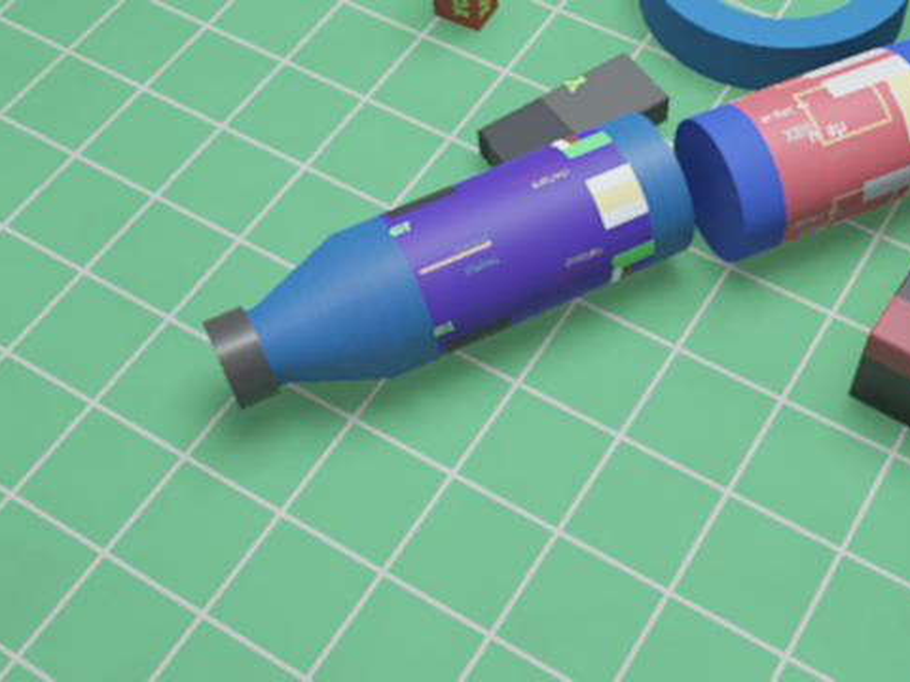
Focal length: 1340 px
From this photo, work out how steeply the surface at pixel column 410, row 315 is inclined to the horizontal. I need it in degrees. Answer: about 54 deg
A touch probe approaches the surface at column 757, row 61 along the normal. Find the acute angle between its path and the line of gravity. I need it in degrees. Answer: about 90 deg
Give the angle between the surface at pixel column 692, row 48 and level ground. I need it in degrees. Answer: about 90 deg
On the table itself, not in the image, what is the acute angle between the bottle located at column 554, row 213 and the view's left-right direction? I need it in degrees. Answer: about 25 deg
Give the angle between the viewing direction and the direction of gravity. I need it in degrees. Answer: about 33 deg
